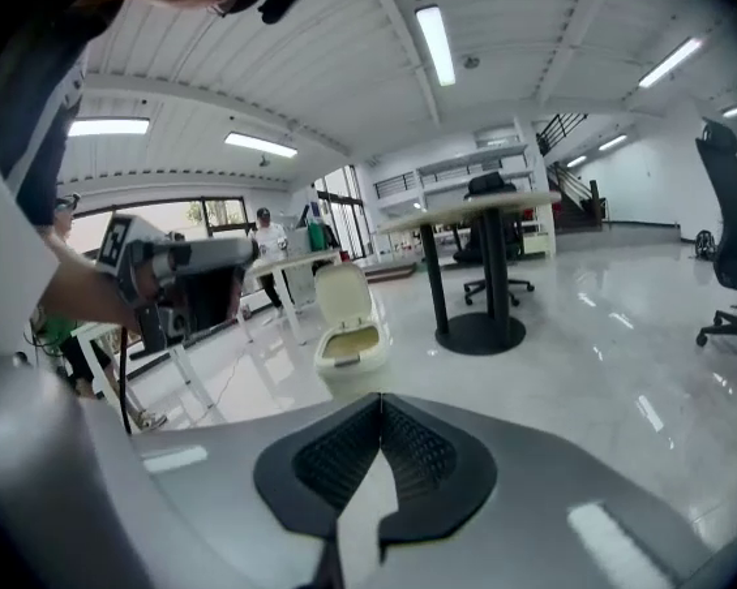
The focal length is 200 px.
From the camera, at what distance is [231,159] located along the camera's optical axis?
9.035ft

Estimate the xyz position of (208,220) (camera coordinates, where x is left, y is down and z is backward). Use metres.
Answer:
(3.166, -1.447, -3.195)

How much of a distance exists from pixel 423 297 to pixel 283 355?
4.950ft

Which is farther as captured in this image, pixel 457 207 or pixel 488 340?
pixel 488 340

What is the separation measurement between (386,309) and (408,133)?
347.5 cm

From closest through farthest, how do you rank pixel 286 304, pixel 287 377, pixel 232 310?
pixel 232 310
pixel 287 377
pixel 286 304

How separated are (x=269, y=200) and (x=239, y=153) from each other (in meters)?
1.58

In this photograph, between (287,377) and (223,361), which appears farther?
(223,361)

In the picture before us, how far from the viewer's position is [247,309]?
3.43 meters

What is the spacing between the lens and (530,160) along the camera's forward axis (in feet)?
7.37

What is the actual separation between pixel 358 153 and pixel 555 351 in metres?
4.52

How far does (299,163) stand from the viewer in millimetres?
3758

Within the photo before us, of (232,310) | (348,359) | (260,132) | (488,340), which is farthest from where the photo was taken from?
(260,132)

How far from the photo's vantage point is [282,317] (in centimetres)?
291.2

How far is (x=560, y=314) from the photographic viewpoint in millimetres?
977

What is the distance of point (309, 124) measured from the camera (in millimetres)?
2532

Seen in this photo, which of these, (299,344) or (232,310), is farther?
(299,344)

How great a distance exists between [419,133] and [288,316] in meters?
3.89

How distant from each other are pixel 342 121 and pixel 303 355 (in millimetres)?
3546

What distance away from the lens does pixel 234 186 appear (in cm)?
351.3

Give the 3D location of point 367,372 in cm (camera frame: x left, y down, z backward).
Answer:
(0.5, 19.8, -48.0)

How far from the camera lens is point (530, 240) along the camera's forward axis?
2.45 metres

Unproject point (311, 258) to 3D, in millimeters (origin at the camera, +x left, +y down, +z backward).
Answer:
(553, -345, -1851)
